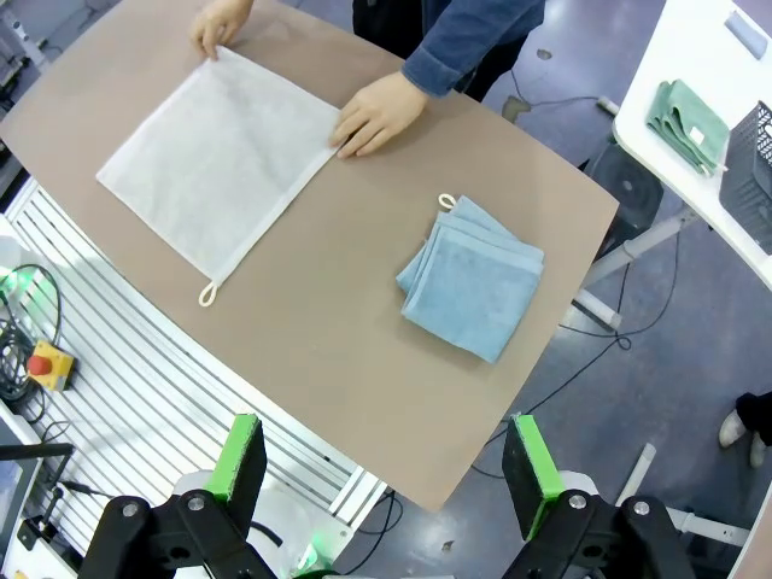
**Name the wider object in real life: the towel at (471, 284) or the cloth at (223, 156).**
The cloth.

**Please state whether the towel at (471, 284) is down or up from the cloth at (223, 156) in the image frame.**
Down.

**To bring the towel at (471, 284) to the cloth at (223, 156), is the motion to the right or to the left in the image?**
Left.

